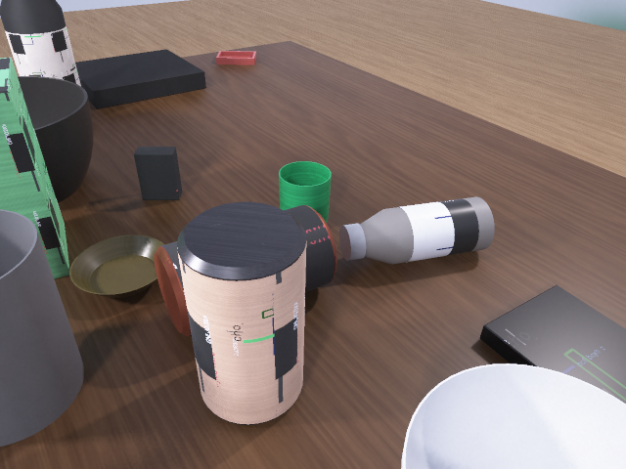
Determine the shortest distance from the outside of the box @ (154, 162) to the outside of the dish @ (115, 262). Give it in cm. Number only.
8.4

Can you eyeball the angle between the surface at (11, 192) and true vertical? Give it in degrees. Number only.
0

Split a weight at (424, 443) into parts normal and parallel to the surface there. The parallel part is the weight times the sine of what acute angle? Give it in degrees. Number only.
69

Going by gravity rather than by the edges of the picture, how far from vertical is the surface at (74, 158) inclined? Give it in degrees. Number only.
13

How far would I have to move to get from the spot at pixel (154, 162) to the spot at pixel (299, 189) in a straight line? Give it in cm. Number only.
15.2

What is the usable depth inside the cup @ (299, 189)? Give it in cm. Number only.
4.8

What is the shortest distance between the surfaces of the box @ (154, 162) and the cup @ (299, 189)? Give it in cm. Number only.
10.7

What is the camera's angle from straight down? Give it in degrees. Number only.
55

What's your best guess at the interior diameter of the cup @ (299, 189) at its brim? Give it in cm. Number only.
4.6

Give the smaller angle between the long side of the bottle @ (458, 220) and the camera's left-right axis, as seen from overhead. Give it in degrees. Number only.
16

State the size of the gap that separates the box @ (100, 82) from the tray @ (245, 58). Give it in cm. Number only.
7.3

